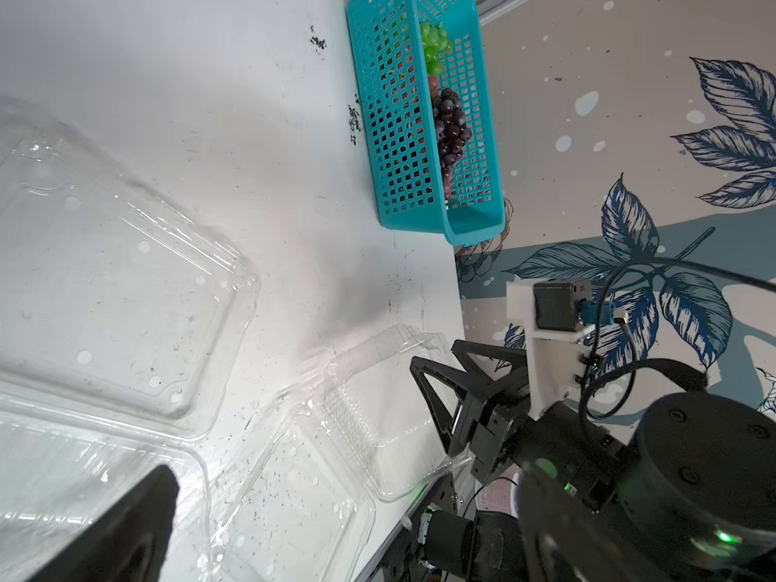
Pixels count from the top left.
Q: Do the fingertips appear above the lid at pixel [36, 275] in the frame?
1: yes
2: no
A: 2
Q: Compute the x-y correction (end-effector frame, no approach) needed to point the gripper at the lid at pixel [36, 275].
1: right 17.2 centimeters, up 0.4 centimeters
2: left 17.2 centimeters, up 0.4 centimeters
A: 2
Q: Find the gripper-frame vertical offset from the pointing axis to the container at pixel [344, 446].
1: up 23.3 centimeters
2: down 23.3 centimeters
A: 2
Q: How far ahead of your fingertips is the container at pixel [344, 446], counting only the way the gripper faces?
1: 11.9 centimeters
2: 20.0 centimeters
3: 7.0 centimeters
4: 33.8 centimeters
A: 2
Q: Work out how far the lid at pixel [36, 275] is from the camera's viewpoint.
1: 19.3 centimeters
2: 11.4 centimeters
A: 1
